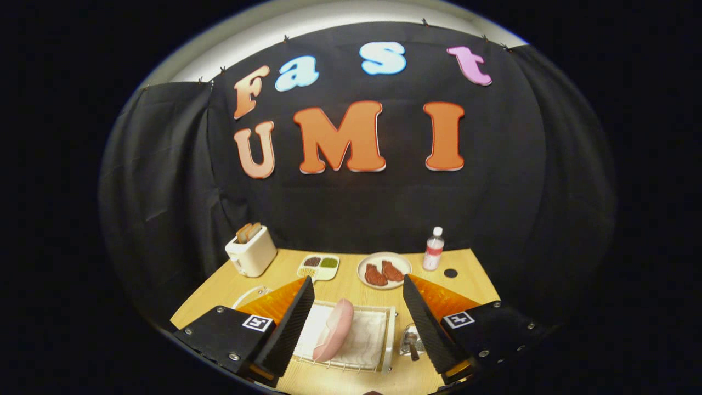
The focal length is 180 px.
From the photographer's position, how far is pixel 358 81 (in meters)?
0.532

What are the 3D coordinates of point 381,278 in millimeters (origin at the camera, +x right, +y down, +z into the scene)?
(84, 279, 540)

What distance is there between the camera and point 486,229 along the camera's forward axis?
24.64 inches

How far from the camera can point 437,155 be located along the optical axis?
573mm

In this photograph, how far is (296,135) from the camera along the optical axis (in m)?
0.663

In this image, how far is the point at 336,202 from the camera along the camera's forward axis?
73.5cm

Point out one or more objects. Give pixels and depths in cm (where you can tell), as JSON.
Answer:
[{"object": "small basket", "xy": [407, 336]}, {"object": "white toaster", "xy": [252, 252], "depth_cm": 54.1}, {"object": "white plate", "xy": [384, 270], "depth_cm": 57.9}, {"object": "pink plate", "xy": [334, 331]}, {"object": "small dark disc", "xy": [451, 272], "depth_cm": 52.9}, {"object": "water bottle", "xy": [433, 249]}]

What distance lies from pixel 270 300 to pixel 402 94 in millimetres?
716

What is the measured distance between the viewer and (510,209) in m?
0.562

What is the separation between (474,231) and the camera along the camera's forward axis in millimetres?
644

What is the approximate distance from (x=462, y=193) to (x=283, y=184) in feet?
2.467

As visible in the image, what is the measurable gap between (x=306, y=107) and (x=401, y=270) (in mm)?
801

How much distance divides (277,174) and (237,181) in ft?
1.018

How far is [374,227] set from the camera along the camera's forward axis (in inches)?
28.99

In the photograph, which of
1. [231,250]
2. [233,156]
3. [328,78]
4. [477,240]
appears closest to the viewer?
[231,250]

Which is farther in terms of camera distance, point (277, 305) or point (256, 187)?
point (256, 187)

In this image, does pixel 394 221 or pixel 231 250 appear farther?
pixel 394 221

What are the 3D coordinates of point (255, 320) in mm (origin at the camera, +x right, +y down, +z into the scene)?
(-55, 72, 65)
